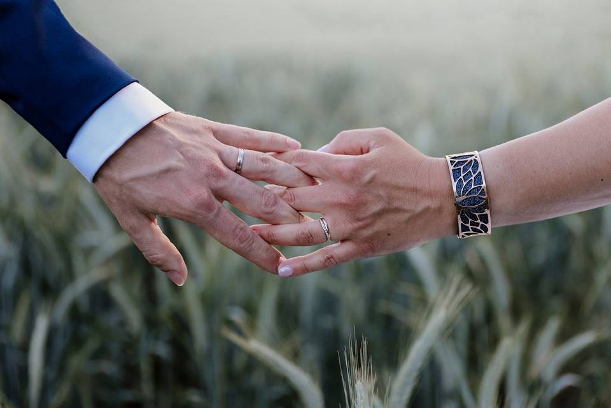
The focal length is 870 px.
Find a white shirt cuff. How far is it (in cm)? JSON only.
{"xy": [113, 127], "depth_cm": 60.7}
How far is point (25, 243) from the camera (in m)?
0.80
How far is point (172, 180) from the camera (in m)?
0.61
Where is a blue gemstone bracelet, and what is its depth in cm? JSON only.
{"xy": [470, 194], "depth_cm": 59.0}
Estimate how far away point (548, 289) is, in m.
0.79
